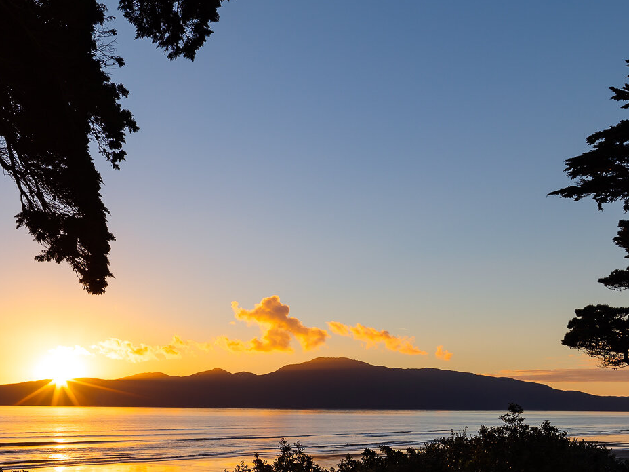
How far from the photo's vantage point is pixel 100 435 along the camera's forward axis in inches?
2432

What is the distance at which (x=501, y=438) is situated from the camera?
1019 centimetres

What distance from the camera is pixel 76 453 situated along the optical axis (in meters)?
43.5

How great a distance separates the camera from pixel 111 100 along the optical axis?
6116 millimetres

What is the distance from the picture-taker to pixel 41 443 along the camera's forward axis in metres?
49.4

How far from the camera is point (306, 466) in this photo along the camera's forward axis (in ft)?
31.8

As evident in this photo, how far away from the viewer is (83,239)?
20.3ft

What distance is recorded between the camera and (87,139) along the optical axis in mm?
6147

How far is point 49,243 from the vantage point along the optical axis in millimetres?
6239
